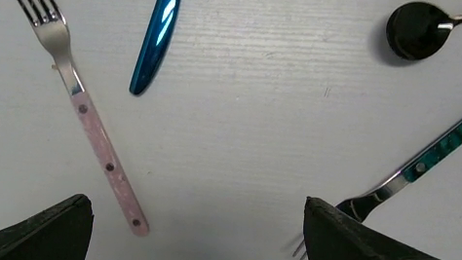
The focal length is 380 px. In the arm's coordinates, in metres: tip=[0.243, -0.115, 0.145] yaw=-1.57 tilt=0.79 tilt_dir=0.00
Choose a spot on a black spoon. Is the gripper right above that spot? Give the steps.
Black spoon: at (419, 28)
Spot straight below the gripper: (204, 166)
Gap right in the picture ≈ 0.141 m
Gap up in the picture ≈ 0.094 m
Picture right, in the arm's axes = (cos(yaw), sin(yaw)) = (cos(-1.57), sin(-1.57)) = (0.001, -1.000)
Picture up, in the arm's axes = (-sin(yaw), cos(yaw)) = (1.000, 0.001)
Move = gap right × picture right + gap up × picture up = 0.141 × (0.001, -1.000) + 0.094 × (1.000, 0.001) = (0.094, -0.141) m
Target = tip + move = (0.243, -0.115) + (0.094, -0.141) = (0.337, -0.256) m
Distance to move = √(0.094² + (-0.141)²) = 0.169 m
Lined up (within 0.02 m)? 0.169 ≥ 0.02, so no
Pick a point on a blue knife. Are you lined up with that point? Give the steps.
Blue knife: at (164, 6)
Spot straight below the gripper: (204, 166)
Gap right in the picture ≈ -0.028 m
Gap up in the picture ≈ 0.114 m
Picture right, in the arm's axes = (cos(yaw), sin(yaw)) = (cos(-1.57), sin(-1.57)) = (0.001, -1.000)
Picture up, in the arm's axes = (-sin(yaw), cos(yaw)) = (1.000, 0.001)
Move = gap right × picture right + gap up × picture up = -0.028 × (0.001, -1.000) + 0.114 × (1.000, 0.001) = (0.114, 0.028) m
Target = tip + move = (0.243, -0.115) + (0.114, 0.028) = (0.357, -0.087) m
Distance to move = √(0.114² + 0.028²) = 0.117 m
Lined up (within 0.02 m)? 0.117 ≥ 0.02, so no
